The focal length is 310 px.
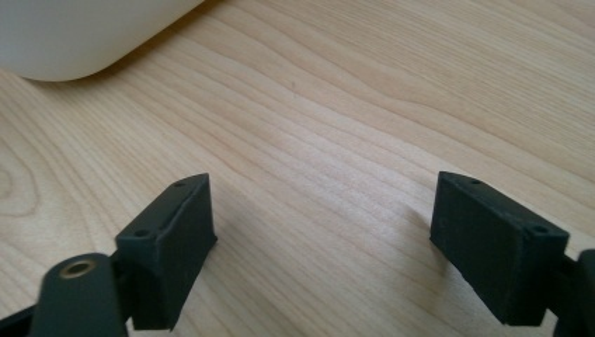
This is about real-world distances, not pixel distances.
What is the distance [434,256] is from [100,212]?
0.12 m

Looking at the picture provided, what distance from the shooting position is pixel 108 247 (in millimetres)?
104

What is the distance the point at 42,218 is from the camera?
109mm

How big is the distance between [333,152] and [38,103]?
133 mm

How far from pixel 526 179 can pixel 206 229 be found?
12.0 cm

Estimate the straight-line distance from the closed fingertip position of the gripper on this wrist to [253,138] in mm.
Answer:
36

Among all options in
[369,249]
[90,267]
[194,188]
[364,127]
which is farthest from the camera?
[364,127]

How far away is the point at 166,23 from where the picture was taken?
0.15m

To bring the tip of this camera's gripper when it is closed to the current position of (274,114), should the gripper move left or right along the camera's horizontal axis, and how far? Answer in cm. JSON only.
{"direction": "left", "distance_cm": 1.9}

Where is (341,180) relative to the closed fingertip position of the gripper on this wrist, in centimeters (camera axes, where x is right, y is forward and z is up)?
(0.8, 0.5, 0.2)

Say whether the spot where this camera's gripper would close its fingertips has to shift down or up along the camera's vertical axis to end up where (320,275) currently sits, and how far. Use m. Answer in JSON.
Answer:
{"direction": "down", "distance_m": 0.029}

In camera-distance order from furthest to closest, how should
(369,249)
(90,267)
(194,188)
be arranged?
(369,249), (194,188), (90,267)

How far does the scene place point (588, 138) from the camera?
12.8 centimetres

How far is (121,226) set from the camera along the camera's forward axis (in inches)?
4.24

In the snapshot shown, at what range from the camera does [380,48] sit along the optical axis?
0.506 feet

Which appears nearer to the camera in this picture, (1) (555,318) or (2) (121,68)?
(1) (555,318)

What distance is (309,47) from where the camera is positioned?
0.15 meters

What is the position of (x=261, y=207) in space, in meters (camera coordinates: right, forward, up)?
(-0.013, 0.112, -0.014)

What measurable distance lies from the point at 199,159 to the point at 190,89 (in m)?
0.04

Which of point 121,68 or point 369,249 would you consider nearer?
point 369,249

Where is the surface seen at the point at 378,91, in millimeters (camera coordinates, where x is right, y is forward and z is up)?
(37, 140, 35)

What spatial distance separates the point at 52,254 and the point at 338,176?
0.10 metres

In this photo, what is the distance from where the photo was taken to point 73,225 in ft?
0.35

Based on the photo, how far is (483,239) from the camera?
0.07 m

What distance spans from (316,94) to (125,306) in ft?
0.36

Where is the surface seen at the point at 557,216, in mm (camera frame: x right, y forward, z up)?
(95, 111, -18)

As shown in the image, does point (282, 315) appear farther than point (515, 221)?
Yes
